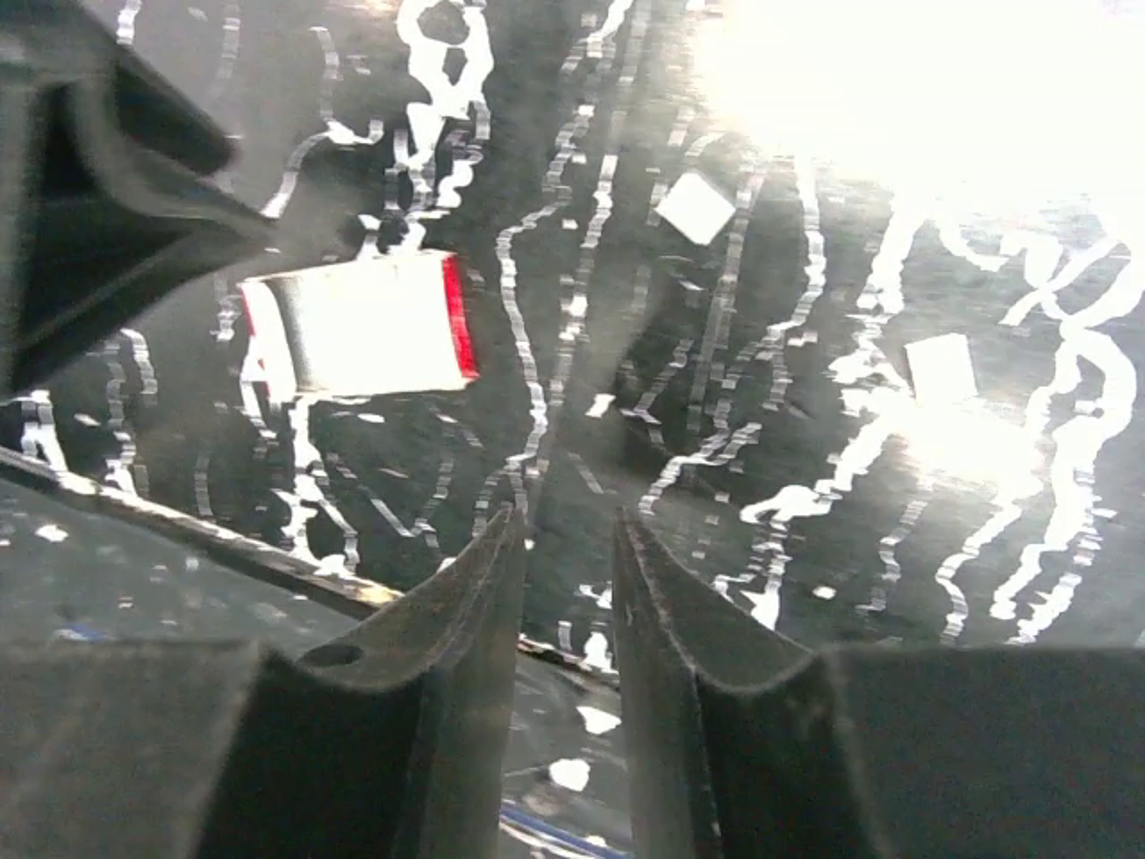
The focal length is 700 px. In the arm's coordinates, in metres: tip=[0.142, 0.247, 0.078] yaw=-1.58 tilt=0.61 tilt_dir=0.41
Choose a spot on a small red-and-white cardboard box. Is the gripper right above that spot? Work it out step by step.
Small red-and-white cardboard box: pixel (376, 326)
Where the gripper would land: (628, 438)
Error right in the picture: about -0.077 m
Error up in the picture: about 0.031 m
Picture right, in the arm's axes = (cos(yaw), sin(yaw)) = (cos(-1.58), sin(-1.58)) = (-0.009, -1.000)
Picture up, in the arm's axes = (-sin(yaw), cos(yaw)) = (1.000, -0.009)
Move = error right * picture right + error up * picture up = -0.077 * (-0.009, -1.000) + 0.031 * (1.000, -0.009) = (0.032, 0.077) m
Target = tip + move = (0.142, 0.247) + (0.032, 0.077) = (0.174, 0.324) m
Distance to move = sqrt(0.032^2 + 0.077^2) = 0.083 m
Lined up (within 0.02 m)? 0.083 >= 0.02, so no
